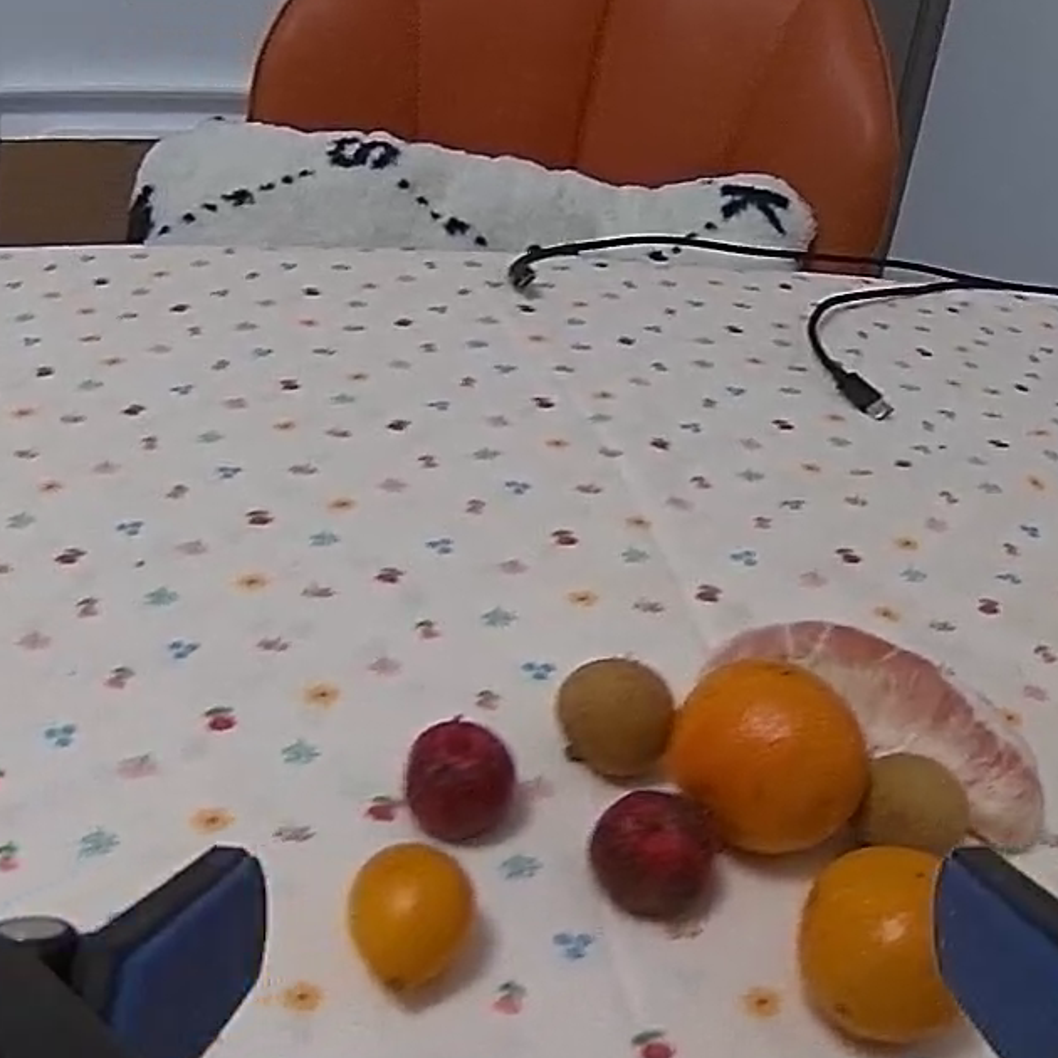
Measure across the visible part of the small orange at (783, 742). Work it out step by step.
Real size ≈ 3.6 cm
Endpoints: (708, 808), (837, 696)
Size in the image = √((837 - 708)² + (808 - 696)²) = 171 px
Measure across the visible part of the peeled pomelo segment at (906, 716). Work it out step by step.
Real size ≈ 8.2 cm
Endpoints: (762, 626), (1044, 803)
Size in the image = √((1044 - 762)² + (803 - 626)²) = 333 px
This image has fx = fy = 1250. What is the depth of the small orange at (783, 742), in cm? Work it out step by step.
Depth = focal length × real size / size in the image = 1250 × 3.6 / 171 = 26.3 cm
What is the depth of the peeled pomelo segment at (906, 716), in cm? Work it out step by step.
Depth = focal length × real size / size in the image = 1250 × 8.2 / 333 = 30.8 cm
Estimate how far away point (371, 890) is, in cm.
22.2
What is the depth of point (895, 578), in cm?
37.7
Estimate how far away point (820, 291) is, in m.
0.585
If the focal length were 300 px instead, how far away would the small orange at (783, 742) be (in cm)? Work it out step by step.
Depth = focal length × real size / size in the image = 300 × 3.6 / 171 = 6.3 cm
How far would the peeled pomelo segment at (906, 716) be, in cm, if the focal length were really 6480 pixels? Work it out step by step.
Depth = focal length × real size / size in the image = 6480 × 8.2 / 333 = 159.6 cm
